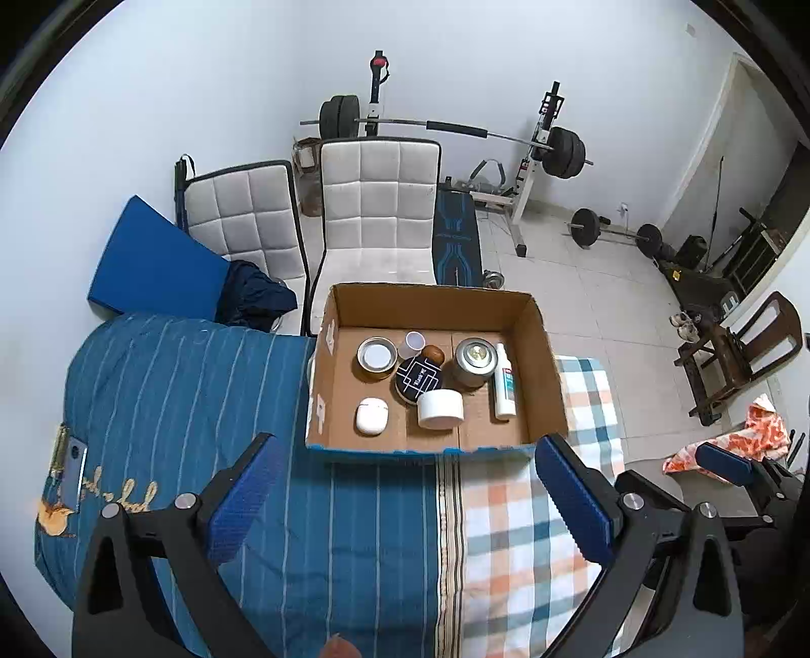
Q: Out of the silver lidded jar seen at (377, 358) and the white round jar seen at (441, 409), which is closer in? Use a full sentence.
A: Looking at the silver lidded jar seen at (377, 358) and the white round jar seen at (441, 409), what sits nearer the lens is the white round jar.
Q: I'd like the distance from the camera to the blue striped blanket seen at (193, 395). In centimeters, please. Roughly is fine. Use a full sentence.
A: Looking through the camera, the blue striped blanket seen at (193, 395) is about 43 cm away.
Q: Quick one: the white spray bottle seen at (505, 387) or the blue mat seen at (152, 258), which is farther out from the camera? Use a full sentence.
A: Between the blue mat seen at (152, 258) and the white spray bottle seen at (505, 387), the one lying at greater depth is the blue mat.
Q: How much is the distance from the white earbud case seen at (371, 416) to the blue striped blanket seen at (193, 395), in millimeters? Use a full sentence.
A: The distance from the white earbud case seen at (371, 416) to the blue striped blanket seen at (193, 395) is 311 mm.
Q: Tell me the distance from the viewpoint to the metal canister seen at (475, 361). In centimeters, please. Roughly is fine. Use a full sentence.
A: Seen from the camera, the metal canister seen at (475, 361) lies at a depth of 46 cm.
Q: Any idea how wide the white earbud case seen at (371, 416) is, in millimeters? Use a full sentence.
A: The true width of the white earbud case seen at (371, 416) is 47 mm.
